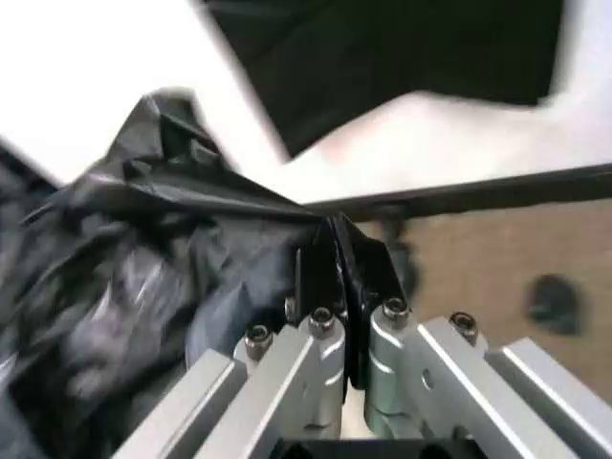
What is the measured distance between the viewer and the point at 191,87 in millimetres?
447

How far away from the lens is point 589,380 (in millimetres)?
360

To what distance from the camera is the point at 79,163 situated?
668 mm

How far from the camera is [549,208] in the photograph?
17.53 inches

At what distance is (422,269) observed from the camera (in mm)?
502

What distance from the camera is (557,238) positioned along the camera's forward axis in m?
0.429

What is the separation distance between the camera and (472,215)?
1.615 feet

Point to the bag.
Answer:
[348, 277]
